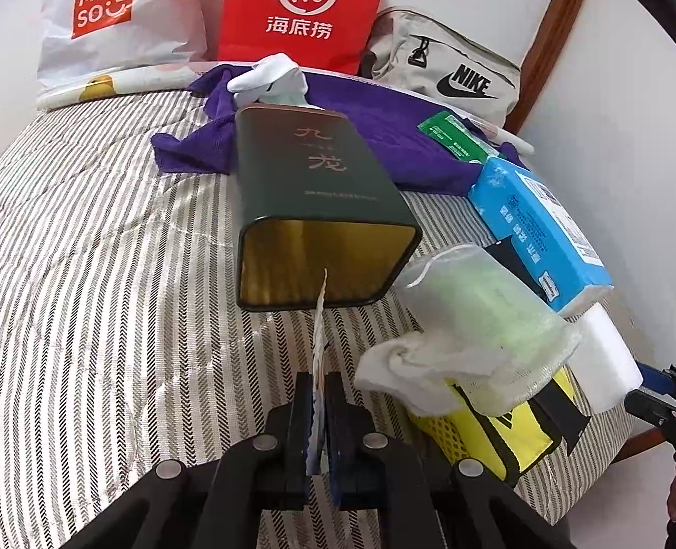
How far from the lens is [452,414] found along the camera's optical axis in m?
0.121

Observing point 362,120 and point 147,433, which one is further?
point 362,120

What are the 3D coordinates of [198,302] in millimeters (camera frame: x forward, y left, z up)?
(145, 71, -13)

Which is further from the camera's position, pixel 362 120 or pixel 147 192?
pixel 362 120

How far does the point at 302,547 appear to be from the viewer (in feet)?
0.289

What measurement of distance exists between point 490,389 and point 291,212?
0.351ft

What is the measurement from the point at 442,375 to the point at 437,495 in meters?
0.061

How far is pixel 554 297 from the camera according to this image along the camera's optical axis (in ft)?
0.689

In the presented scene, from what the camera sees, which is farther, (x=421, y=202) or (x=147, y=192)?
(x=421, y=202)

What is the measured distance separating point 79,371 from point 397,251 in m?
0.164

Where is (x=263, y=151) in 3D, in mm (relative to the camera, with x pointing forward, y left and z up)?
(136, 34, 60)

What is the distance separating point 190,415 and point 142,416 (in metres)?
0.023

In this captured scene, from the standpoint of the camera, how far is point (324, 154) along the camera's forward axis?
0.146m

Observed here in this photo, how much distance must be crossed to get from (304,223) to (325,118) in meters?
0.105

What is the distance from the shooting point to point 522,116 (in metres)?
0.655

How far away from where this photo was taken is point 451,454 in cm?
12.0

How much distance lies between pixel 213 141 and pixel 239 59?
0.994ft

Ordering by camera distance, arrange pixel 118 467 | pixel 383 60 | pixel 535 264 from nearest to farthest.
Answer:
1. pixel 118 467
2. pixel 535 264
3. pixel 383 60

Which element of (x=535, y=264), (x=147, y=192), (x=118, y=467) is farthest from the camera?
(x=535, y=264)

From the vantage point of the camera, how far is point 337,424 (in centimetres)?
8.3

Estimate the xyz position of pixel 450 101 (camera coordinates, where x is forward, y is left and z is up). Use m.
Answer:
(0.463, -0.205, 0.313)

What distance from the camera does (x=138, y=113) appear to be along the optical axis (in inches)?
10.05

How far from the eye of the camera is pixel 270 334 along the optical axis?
0.480ft
